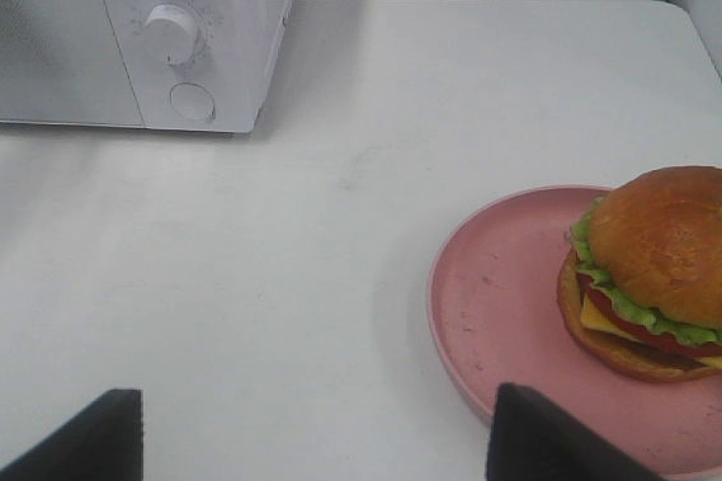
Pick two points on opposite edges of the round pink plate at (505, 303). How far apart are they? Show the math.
Real size ≈ 18.3 cm
Opposite edges: (481, 209), (638, 458)
Apparent size = √((638 − 481)² + (458 − 209)²) = 294 px
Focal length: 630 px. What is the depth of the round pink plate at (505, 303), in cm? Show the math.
Distance = focal length × real size ÷ apparent size = 630 × 18.3 ÷ 294 = 39.2 cm
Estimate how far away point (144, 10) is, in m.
0.427
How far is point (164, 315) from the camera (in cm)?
42.9
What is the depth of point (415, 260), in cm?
44.8
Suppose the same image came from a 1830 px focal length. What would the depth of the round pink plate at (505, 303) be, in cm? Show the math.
Distance = focal length × real size ÷ apparent size = 1830 × 18.3 ÷ 294 = 113.9 cm
